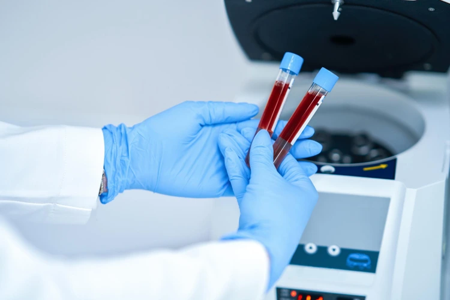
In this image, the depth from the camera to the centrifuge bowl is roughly 807mm.
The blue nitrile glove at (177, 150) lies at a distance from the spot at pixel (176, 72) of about 184mm.
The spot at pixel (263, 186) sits 584mm from the camera.
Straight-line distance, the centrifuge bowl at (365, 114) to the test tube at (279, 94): 213mm.
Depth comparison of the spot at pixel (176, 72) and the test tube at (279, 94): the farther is the spot at pixel (176, 72).
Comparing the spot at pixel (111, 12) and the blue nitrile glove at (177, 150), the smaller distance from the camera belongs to the blue nitrile glove at (177, 150).
